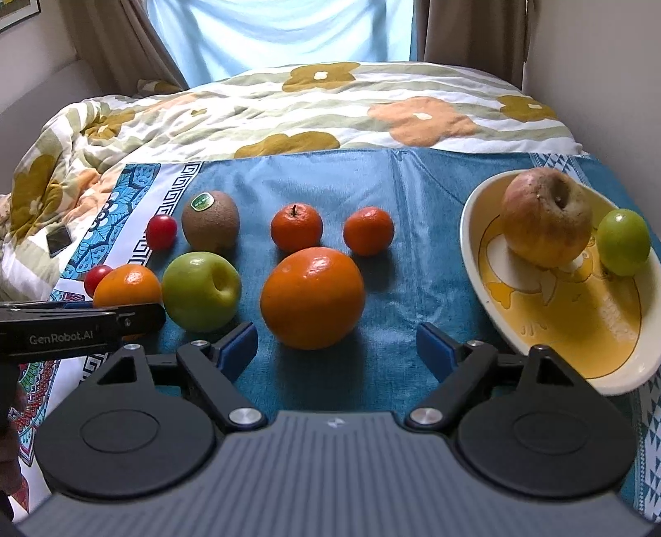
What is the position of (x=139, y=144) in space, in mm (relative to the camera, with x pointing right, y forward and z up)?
(-661, 848, 369)

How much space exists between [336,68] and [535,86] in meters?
0.873

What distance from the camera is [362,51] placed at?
4.182ft

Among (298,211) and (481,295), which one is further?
(298,211)

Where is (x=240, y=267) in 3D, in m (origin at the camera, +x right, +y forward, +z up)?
(-0.073, 0.233, -0.011)

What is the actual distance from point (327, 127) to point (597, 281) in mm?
683

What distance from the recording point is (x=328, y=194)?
0.913 feet

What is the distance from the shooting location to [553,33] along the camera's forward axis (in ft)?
2.386

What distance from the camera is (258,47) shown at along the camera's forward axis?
1.248m

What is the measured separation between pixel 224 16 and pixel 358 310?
63.51 inches

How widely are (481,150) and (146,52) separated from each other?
1614mm

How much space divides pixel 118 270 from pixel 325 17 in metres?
1.489

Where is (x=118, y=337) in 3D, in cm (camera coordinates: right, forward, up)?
(-11.1, 12.6, -4.4)

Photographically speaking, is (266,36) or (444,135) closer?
(444,135)

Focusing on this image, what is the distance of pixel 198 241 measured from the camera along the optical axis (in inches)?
8.89

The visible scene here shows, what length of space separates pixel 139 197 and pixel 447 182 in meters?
0.345

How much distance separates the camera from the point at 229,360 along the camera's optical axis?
0.104 meters

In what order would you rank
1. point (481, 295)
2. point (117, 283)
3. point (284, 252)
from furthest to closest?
point (284, 252) > point (117, 283) > point (481, 295)

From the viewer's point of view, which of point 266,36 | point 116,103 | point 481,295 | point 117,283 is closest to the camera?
point 481,295

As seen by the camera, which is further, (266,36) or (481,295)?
(266,36)

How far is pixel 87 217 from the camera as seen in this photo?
641 mm

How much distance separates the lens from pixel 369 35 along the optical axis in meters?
1.214

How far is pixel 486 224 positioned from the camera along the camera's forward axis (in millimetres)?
220
